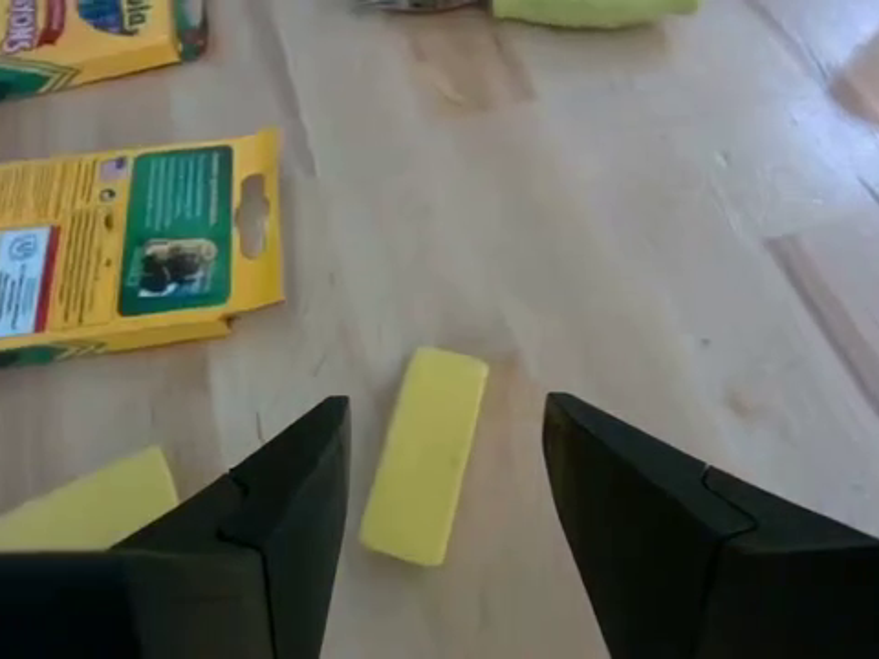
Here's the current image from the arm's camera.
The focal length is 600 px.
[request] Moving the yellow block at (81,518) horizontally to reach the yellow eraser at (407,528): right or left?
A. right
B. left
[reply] A
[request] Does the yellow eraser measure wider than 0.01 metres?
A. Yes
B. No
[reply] A
